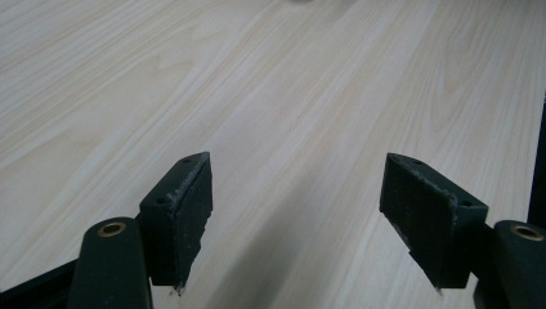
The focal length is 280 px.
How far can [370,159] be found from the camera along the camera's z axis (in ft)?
0.577

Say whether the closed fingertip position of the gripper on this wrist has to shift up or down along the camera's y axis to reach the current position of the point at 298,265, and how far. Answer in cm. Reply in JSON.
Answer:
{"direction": "down", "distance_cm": 4.9}

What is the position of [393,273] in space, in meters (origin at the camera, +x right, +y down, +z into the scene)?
(0.063, 0.062, 0.145)

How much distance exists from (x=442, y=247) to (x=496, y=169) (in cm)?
15.5

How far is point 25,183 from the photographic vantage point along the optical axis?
0.145m

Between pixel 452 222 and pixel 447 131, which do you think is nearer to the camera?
pixel 452 222

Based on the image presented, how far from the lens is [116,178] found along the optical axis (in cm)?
15.2

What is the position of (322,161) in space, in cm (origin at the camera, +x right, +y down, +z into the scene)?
(3.0, 0.4, 17.1)

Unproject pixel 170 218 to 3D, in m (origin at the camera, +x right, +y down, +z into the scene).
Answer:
(-0.024, 0.015, 0.064)

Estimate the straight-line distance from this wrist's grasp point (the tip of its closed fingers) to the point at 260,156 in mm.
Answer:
58

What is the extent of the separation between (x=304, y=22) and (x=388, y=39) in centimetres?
7.1

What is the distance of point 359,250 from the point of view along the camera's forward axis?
0.149m

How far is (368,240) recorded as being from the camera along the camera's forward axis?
0.152m

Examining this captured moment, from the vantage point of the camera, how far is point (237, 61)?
201 mm

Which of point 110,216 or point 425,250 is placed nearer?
point 425,250

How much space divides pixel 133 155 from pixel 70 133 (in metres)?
0.040

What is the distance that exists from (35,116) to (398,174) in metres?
0.197

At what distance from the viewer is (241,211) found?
0.151 m

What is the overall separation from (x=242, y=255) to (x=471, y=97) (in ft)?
0.672

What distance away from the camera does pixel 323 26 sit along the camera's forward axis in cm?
23.0

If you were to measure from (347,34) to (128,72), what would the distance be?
6.66 inches

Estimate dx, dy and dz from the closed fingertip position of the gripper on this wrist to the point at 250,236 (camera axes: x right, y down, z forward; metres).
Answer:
(-0.021, 0.035, 0.032)

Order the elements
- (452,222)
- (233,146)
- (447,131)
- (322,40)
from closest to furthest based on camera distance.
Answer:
(452,222)
(233,146)
(447,131)
(322,40)

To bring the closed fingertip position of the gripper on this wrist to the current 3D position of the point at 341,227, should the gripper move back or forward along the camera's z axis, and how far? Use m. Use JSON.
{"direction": "forward", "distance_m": 0.040}

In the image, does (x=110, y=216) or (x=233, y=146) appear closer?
(x=110, y=216)

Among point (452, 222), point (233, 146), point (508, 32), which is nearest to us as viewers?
point (452, 222)

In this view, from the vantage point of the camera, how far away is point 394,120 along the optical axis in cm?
19.3
